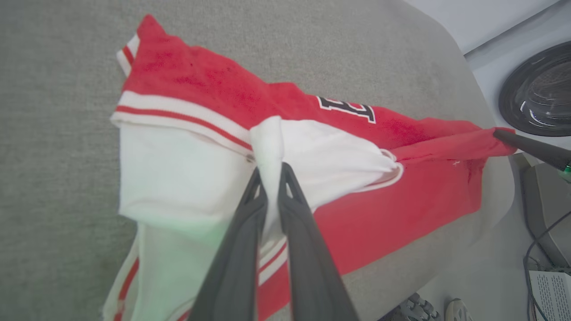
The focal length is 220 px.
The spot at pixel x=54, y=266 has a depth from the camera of 0.098 m.
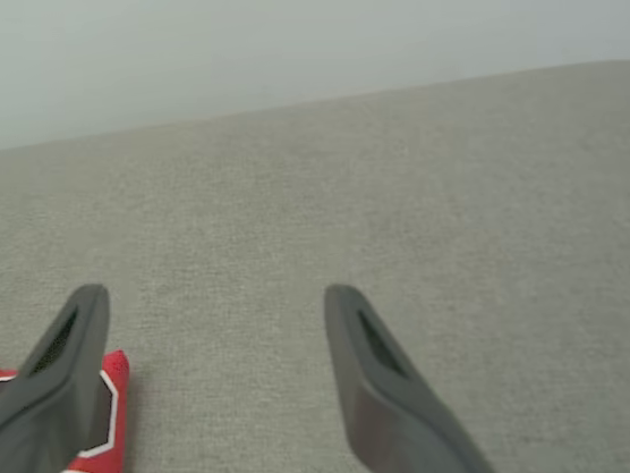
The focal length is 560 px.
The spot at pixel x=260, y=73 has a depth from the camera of 0.645 m.
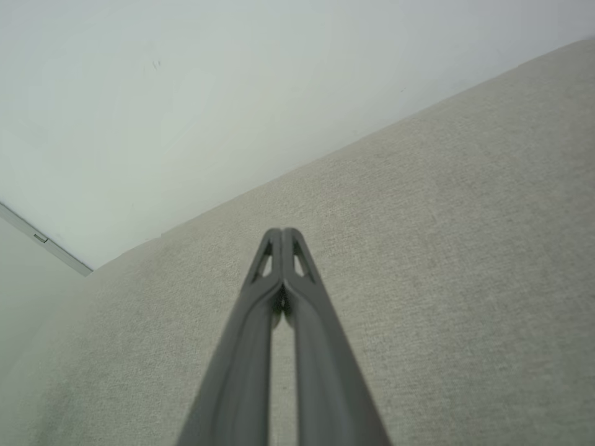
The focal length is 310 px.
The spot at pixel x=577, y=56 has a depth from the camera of 0.346 m.
